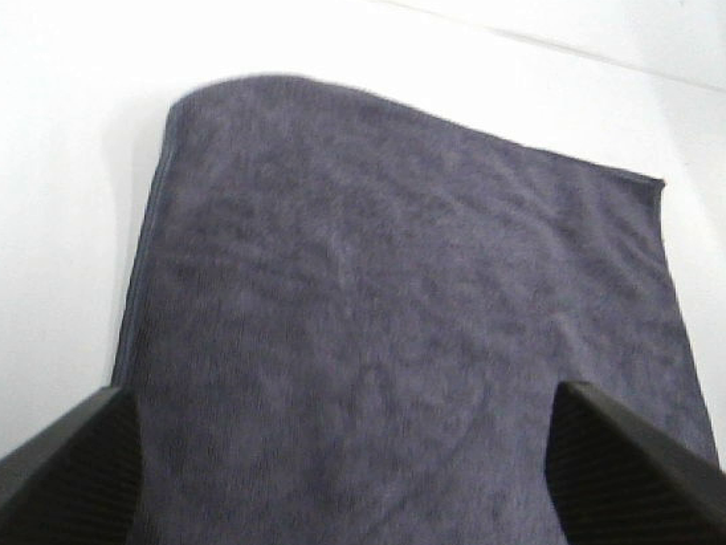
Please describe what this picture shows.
A dark grey-purple cloth lies on a white surface, with two black gripper fingers visible at the lower corners.
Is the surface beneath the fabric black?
No, it is white.
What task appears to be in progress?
The gripper appears to be handling or preparing to handle a cloth.
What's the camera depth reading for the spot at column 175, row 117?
about 12.0 inches
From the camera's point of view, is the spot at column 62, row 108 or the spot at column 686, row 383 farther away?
the spot at column 686, row 383
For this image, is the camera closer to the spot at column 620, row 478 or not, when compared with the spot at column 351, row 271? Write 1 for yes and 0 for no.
1
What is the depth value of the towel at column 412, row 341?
about 12.9 inches
